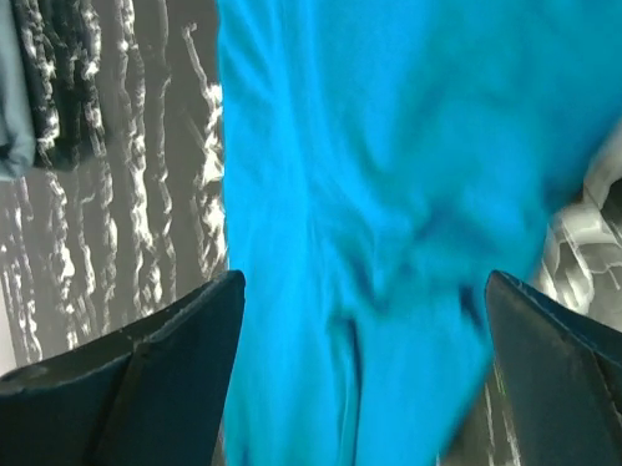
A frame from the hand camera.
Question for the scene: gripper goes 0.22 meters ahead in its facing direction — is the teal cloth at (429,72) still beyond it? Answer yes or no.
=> No
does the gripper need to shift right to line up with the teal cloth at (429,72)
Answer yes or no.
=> Yes
